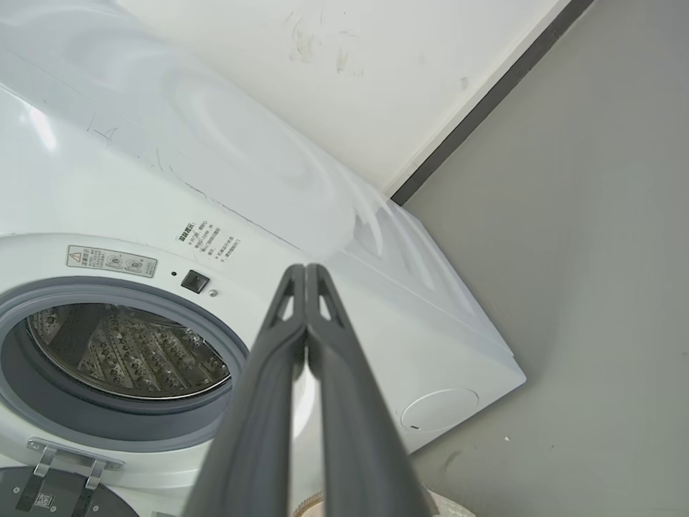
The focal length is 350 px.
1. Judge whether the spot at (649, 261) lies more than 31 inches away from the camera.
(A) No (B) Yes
A
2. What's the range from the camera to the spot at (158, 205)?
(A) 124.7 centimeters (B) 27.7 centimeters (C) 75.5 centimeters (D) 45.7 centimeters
B
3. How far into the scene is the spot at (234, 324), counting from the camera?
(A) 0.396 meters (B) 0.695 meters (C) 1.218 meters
A
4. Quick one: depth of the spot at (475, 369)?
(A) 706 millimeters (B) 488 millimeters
B
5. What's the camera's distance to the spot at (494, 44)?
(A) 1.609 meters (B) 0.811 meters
B
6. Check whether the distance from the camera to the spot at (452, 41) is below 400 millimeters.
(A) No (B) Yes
A
